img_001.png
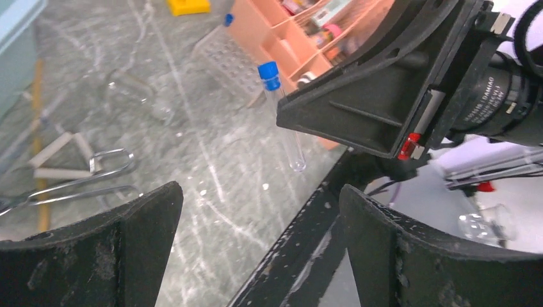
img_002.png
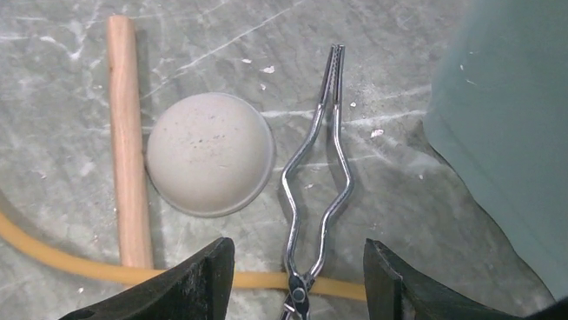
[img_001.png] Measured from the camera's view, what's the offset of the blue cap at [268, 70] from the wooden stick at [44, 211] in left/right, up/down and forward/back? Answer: 249 mm to the right, then 116 mm up, then 126 mm back
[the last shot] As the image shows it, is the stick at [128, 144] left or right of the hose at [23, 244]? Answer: right
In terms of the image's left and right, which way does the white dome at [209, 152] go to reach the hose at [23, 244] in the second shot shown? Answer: left
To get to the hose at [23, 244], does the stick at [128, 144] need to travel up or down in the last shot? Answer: down
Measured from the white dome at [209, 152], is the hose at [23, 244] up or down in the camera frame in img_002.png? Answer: down
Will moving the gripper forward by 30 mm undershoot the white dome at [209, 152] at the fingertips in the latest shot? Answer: yes
